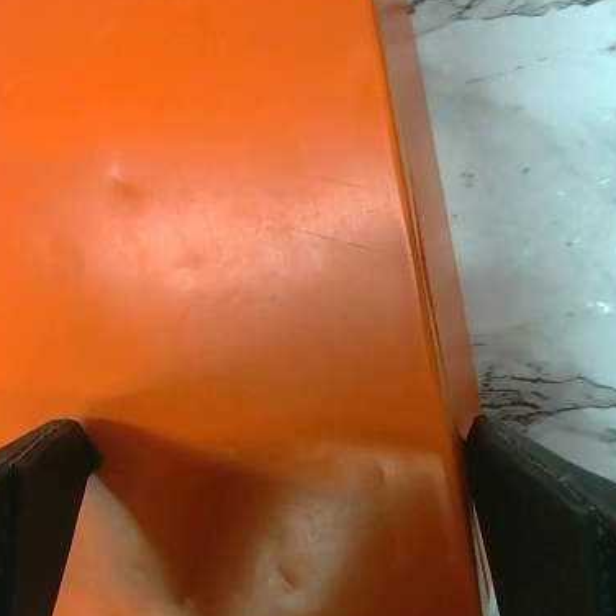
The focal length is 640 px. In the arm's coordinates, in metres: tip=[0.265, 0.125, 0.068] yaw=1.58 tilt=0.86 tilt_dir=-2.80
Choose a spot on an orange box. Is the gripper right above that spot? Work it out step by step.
Orange box: at (122, 194)
Where the gripper would land: (274, 434)
Gap right in the picture ≈ -0.031 m
Gap up in the picture ≈ 0.055 m
Picture right, in the arm's axes = (cos(yaw), sin(yaw)) = (cos(1.58), sin(1.58)) = (-0.009, 1.000)
Picture up, in the arm's axes = (-sin(yaw), cos(yaw)) = (-1.000, -0.009)
Move = gap right × picture right + gap up × picture up = -0.031 × (-0.009, 1.000) + 0.055 × (-1.000, -0.009) = (-0.055, -0.031) m
New position = tip + move = (0.265, 0.125) + (-0.055, -0.031) = (0.210, 0.094) m
Distance to move = √((-0.055)² + (-0.031)²) = 0.063 m
Lined up (within 0.02 m)? 0.063 ≥ 0.02, so no
